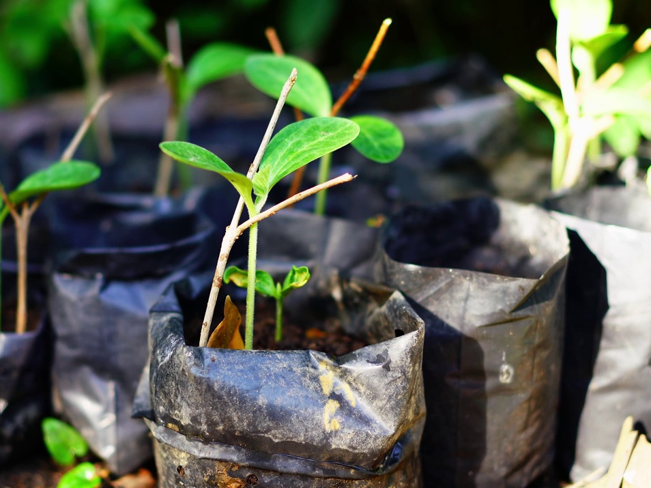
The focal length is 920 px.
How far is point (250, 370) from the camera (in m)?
0.319
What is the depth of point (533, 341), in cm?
36.5
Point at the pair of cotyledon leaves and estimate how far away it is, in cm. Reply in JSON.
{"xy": [21, 193], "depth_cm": 38.4}
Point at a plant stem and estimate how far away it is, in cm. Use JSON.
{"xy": [235, 218], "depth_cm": 32.4}
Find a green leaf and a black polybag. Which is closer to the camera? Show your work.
Green leaf: pixel (301, 148), depth ≈ 32.3 cm
Black polybag: pixel (114, 319), depth ≈ 41.5 cm
Comparison: 32.3 < 41.5
Closer to the camera: green leaf
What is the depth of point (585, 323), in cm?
39.9
